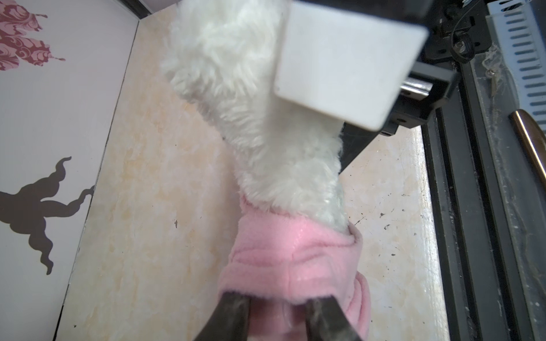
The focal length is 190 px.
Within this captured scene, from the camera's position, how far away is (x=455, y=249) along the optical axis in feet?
0.73

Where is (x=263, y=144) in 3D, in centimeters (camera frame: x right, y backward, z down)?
(-0.4, -7.4, -1.0)

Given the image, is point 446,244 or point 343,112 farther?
point 446,244

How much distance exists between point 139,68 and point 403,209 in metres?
0.70

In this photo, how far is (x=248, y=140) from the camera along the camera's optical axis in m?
0.07

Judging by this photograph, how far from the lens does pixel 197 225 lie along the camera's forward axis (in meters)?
0.36

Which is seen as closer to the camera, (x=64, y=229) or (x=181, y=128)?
(x=181, y=128)

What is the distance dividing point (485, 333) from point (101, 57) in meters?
0.92

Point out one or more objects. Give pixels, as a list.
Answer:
- pink hoodie (295, 255)

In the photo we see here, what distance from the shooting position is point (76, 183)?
1.654 feet

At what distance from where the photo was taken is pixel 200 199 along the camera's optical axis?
1.211ft

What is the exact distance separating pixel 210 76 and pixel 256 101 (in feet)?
0.06

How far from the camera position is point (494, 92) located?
0.23 metres

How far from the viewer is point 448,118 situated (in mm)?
247

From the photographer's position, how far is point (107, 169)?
50.1 cm

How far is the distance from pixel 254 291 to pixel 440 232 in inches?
10.22

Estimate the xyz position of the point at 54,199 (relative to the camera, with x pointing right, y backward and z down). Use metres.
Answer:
(-0.520, -0.471, 0.065)

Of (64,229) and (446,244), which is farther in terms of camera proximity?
(64,229)
